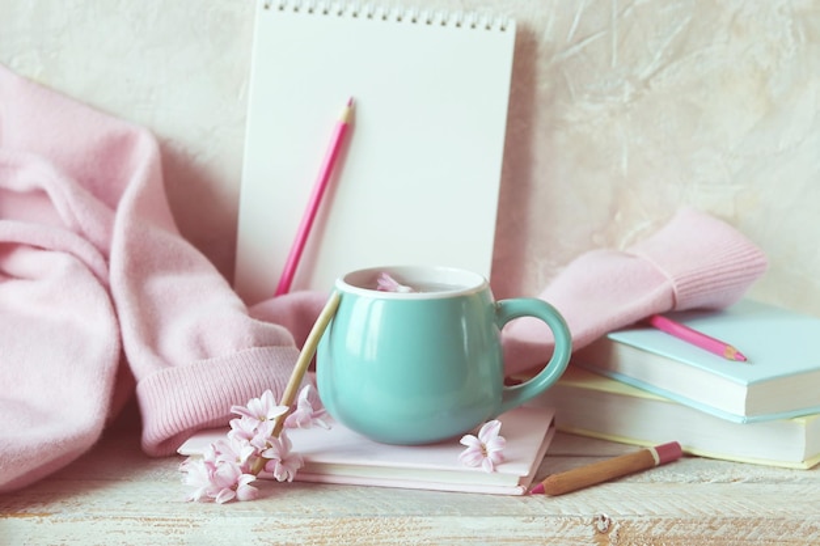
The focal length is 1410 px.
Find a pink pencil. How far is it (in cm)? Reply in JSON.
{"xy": [315, 199], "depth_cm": 88.1}
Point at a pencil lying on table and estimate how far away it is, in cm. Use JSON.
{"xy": [608, 469], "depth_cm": 73.9}
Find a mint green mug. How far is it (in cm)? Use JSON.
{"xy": [426, 355], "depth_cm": 71.7}
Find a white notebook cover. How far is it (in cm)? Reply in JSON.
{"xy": [414, 460], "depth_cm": 72.5}
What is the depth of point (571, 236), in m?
0.93
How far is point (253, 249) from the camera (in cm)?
90.0
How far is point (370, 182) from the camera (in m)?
0.89
